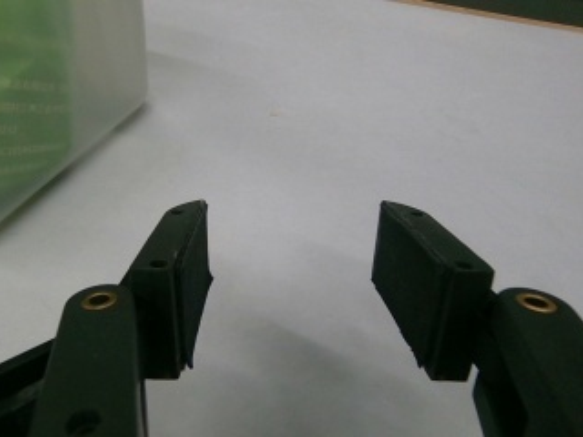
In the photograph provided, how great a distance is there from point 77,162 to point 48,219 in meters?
0.03

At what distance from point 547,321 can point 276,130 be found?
0.510 feet

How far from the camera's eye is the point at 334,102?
0.22 m

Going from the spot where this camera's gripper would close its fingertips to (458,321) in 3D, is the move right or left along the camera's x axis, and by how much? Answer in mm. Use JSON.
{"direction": "right", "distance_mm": 31}

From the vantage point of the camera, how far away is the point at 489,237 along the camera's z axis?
0.16m

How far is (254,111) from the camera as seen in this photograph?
20.9cm

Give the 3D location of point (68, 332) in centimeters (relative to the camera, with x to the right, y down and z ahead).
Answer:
(-3.4, 1.7, 5.7)

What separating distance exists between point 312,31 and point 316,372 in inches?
9.63

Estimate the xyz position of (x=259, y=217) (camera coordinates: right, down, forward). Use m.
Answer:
(-0.013, 0.000, 0.159)

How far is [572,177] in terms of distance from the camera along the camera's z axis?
19.6 centimetres

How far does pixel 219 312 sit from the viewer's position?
5.07 inches

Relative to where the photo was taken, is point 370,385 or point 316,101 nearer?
point 370,385

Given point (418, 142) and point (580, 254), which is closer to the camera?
point (580, 254)

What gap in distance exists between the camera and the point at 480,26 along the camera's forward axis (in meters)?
0.31

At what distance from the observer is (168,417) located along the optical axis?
105 mm

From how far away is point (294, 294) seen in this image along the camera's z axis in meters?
0.14

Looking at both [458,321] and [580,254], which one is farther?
[580,254]

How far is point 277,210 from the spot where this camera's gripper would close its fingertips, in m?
0.05

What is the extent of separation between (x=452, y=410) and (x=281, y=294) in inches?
2.38

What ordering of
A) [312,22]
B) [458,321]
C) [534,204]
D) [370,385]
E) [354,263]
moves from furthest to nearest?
1. [312,22]
2. [534,204]
3. [354,263]
4. [370,385]
5. [458,321]

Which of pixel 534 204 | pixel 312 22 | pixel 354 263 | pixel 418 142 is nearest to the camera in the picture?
pixel 354 263

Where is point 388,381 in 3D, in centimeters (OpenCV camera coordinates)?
(2.9, 4.8, 12.0)

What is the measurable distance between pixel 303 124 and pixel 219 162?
2.06 inches

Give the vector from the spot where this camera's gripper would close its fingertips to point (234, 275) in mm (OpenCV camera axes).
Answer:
(-20, 14, 26)

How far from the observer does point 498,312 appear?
0.07 m

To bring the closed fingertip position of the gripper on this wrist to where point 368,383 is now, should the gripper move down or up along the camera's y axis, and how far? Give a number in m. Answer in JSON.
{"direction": "down", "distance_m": 0.042}

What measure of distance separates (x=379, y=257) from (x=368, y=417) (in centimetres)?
4.7
